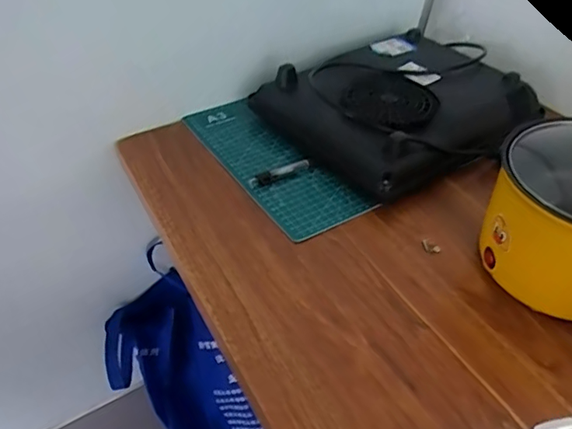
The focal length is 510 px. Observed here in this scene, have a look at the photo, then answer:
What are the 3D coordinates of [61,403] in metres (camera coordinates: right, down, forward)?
(-0.586, 0.495, 1.321)

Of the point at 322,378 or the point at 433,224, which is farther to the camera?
the point at 433,224

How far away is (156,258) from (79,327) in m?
0.447

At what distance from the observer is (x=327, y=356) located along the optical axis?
17.57 inches

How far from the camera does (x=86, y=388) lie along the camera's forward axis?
1333 millimetres

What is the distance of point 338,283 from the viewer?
19.94 inches

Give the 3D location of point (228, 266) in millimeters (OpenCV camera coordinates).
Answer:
(-60, 54, 526)

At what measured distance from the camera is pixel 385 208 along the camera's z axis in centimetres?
59.5

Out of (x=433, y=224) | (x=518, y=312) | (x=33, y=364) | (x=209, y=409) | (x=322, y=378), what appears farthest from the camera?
(x=33, y=364)

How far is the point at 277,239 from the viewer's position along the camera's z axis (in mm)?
555

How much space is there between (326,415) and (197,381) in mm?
650

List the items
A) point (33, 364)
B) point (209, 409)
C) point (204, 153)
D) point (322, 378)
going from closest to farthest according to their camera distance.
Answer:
point (322, 378) < point (204, 153) < point (209, 409) < point (33, 364)

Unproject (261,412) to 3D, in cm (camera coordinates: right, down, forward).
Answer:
(-2.0, 16.2, 41.5)

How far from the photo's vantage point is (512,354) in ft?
1.471

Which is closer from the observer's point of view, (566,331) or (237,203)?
(566,331)

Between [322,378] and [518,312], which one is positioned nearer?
[322,378]

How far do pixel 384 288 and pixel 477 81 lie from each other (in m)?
0.367

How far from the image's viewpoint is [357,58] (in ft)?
2.443

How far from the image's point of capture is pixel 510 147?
0.476m

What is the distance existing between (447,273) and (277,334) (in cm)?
19.0

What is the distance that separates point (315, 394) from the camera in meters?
0.421

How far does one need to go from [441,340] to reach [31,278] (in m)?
0.909

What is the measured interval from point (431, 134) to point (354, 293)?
228 millimetres
